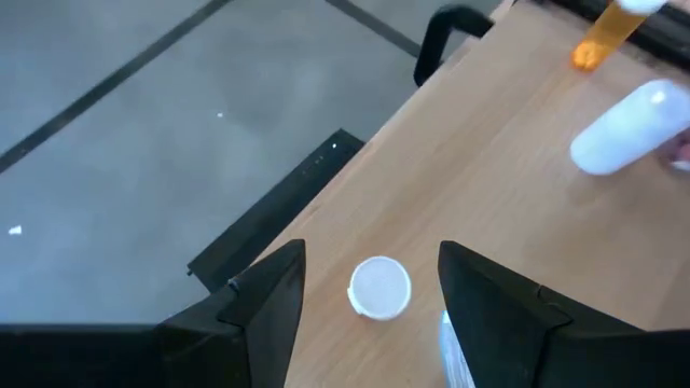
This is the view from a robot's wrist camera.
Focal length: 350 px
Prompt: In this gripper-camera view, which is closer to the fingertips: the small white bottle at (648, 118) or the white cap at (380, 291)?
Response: white cap

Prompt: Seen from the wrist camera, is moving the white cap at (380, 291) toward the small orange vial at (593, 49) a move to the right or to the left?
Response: right

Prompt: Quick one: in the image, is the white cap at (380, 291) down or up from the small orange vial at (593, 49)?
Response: down

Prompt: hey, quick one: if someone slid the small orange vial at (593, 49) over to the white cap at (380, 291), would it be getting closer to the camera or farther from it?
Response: closer

